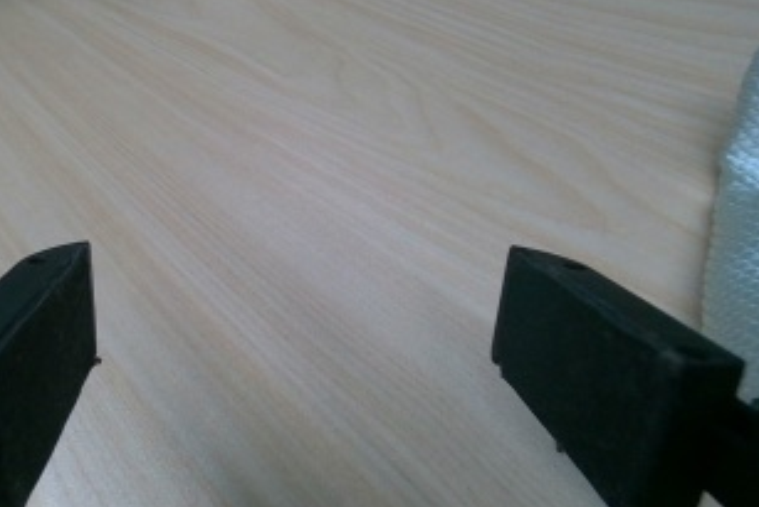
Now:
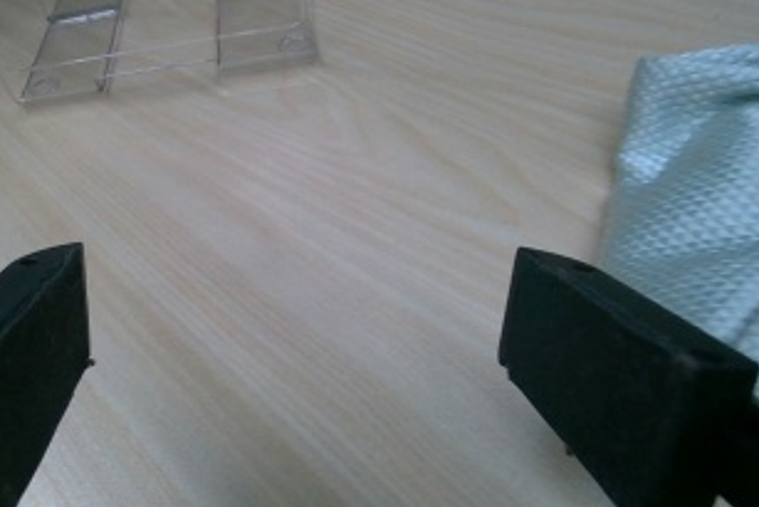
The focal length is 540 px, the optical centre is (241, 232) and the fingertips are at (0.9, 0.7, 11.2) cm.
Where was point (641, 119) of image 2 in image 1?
[758, 117]
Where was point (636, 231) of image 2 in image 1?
[757, 243]
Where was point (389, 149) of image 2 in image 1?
[458, 144]
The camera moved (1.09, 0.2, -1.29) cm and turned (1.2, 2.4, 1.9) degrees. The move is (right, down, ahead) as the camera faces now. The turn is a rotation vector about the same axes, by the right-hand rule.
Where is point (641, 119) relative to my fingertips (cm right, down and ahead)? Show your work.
Same point in image 1: (758, 117)
Lens distortion: small
With the camera's turn undone = (758, 117) rotated by (-1.2, -2.4, -1.9) degrees = (710, 117)
Shift in x = 710 − 641 = 69 px
Pixels from centre = 710 − 241 = 469 px
Depth = (focal length × move right − pixels from centre × move ahead) / shift = (540 × 1.09 − 469 × (-1.29)) / 69 = (588.6 − (-605.01)) / 69 = 1193.61 / 69 = 17.3 cm
Right of the camera ≈ 13.0 cm
Down from the camera ≈ -3.6 cm
Offset = (right, down, depth) − fingertips = (13.0, -3.6, 17.3) − (0.9, 0.7, 11.2) = (12.1, -4.3, 6.1) cm
Is that point where the fingertips would close? no
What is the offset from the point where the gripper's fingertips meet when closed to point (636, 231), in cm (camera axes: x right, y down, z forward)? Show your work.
Same point in image 1: (757, 243)
Lens distortion: small
With the camera's turn undone = (757, 243) rotated by (-1.2, -2.4, -1.9) degrees = (716, 238)
Shift in x = 716 − 636 = 80 px
Pixels from centre = 716 − 241 = 475 px
Depth = (focal length × move right − pixels from centre × move ahead) / shift = (540 × 1.09 − 475 × (-1.29)) / 80 = (588.6 − (-612.75)) / 80 = 1201.35 / 80 = 15.0 cm
Right of the camera = (x − centre x) × depth / focal length = (636 − 241) × 15.0 / 540 = 11.0 cm
Down from the camera = (y − centre y) × depth / focal length = (231 − 232) × 15.0 / 540 = 0.0 cm
Offset = (right, down, depth) − fingertips = (11.0, 0.0, 15.0) − (0.9, 0.7, 11.2) = (10.1, -0.7, 3.8) cm
Is that point where the fingertips would close? no
